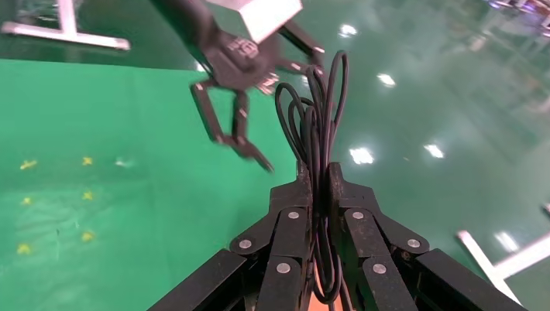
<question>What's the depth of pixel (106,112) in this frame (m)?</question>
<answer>I'd estimate 0.524 m.</answer>
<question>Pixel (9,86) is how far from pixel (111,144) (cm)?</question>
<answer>Around 16.7 cm.</answer>
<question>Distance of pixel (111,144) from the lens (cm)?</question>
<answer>Roughly 48.8 cm.</answer>
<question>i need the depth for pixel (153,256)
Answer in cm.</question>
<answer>Maybe 40.3 cm.</answer>
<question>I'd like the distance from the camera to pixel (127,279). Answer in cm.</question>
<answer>That's 37.6 cm.</answer>
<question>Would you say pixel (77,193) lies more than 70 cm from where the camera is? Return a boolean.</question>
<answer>False</answer>
